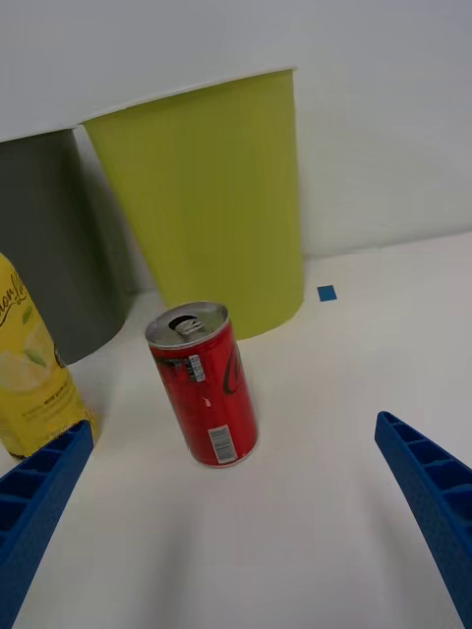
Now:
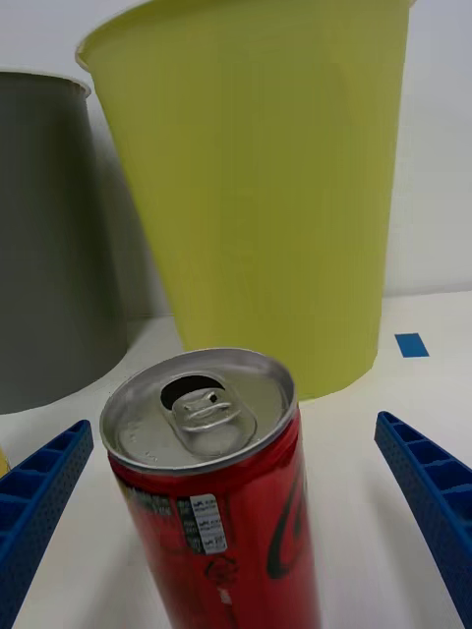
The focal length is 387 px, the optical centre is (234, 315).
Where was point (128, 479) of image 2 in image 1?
[162, 355]
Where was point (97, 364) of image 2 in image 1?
[106, 331]
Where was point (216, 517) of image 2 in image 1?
[199, 364]
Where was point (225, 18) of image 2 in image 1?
[176, 113]
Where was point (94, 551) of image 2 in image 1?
[134, 430]
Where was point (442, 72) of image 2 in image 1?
[333, 94]
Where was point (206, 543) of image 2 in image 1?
[196, 376]
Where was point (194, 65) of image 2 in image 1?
[160, 138]
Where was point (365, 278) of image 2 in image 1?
[283, 252]
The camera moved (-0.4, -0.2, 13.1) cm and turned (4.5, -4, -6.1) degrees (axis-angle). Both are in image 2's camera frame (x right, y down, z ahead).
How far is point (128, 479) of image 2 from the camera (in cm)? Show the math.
Match in image 1: (162, 355)
Lens distortion: small
Without the rotation = (162, 355) rotated by (-4.5, 4, 6.1) degrees = (184, 379)
Shift in y = 379 − 479 = -100 px
Pixels from centre = 379 − 315 = 64 px
Depth = (focal length × move down − pixels from centre × move ahead) / shift = (387 × (-0.2) − 64 × 13.1) / (-100) = (-77.4 − 838.4) / (-100) = -915.8 / (-100) = 9.2 cm
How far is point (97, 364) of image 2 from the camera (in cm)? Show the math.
Match in image 1: (106, 331)
Lens distortion: small
Without the rotation = (106, 331) rotated by (-4.5, 4, 6.1) degrees = (132, 349)
Shift in x = 132 − 97 = 35 px
Pixels from centre = 132 − 234 = -102 px
Depth = (focal length × move right − pixels from centre × move ahead) / shift = (387 × (-0.4) − (-102) × 13.1) / 35 = (-154.8 − (-1336.2)) / 35 = 1181.4 / 35 = 33.8 cm
